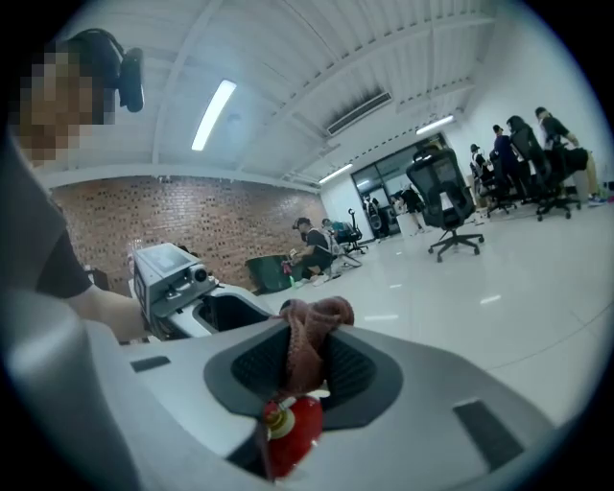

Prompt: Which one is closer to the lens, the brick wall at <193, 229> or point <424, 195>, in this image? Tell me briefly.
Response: Going with point <424, 195>.

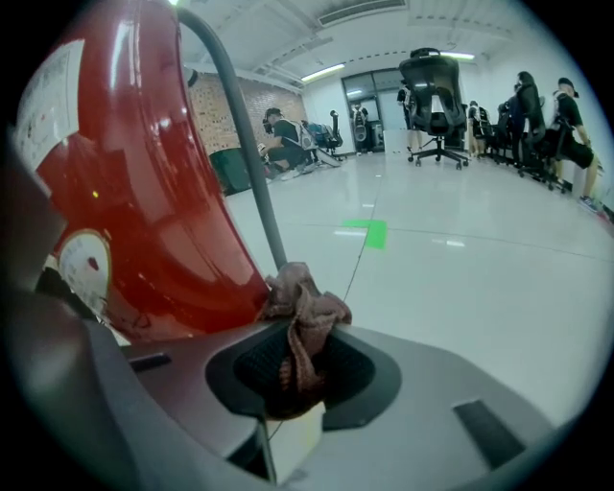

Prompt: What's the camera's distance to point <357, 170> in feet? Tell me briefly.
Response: 4.4 feet.

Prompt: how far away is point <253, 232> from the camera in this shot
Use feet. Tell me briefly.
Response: Somewhere near 1.9 feet.

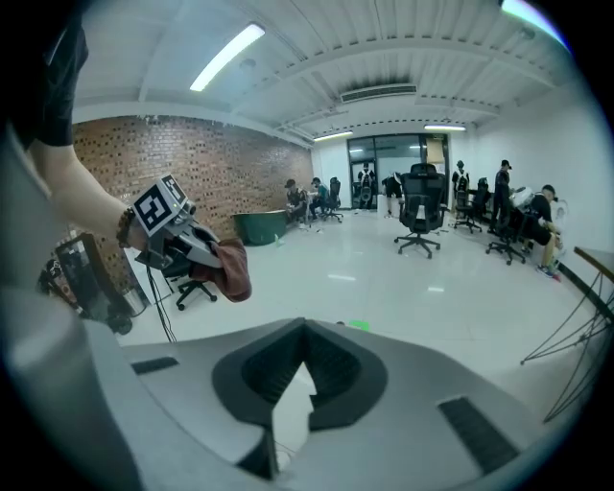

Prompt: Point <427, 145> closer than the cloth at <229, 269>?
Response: No

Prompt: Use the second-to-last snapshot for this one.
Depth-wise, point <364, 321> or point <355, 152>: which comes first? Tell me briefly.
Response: Going with point <364, 321>.

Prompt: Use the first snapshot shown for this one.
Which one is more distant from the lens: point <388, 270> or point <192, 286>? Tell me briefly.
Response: Point <388, 270>, by depth.

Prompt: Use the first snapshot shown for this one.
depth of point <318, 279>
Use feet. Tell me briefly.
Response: About 7.1 feet from the camera.

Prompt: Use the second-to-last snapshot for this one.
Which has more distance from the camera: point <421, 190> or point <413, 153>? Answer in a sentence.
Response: That's point <413, 153>.

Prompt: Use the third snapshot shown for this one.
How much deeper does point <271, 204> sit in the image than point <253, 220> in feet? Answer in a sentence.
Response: Point <271, 204> is farther by 3.7 feet.

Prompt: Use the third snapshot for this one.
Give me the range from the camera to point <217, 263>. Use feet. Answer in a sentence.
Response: Point <217, 263> sits about 0.7 feet away.

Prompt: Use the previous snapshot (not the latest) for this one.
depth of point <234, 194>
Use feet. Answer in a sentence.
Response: That's 7.4 feet.

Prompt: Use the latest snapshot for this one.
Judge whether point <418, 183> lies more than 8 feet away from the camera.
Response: No

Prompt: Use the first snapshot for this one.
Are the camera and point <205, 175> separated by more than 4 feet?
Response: Yes

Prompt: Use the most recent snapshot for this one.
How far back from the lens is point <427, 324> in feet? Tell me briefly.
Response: 2.5 feet from the camera.

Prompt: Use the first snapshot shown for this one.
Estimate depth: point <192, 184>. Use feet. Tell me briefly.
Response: Estimated at 6.9 feet.

